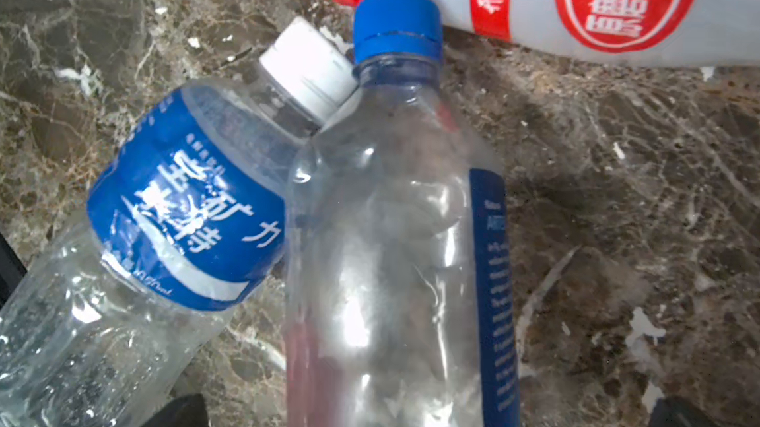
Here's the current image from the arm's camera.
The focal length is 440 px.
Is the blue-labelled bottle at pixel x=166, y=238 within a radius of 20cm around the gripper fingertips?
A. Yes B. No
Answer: A
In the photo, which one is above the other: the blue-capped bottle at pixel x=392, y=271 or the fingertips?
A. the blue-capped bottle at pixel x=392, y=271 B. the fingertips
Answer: A
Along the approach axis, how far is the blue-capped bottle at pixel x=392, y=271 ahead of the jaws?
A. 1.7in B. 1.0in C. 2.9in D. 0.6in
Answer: B
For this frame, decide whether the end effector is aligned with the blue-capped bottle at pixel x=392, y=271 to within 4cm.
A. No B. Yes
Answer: B
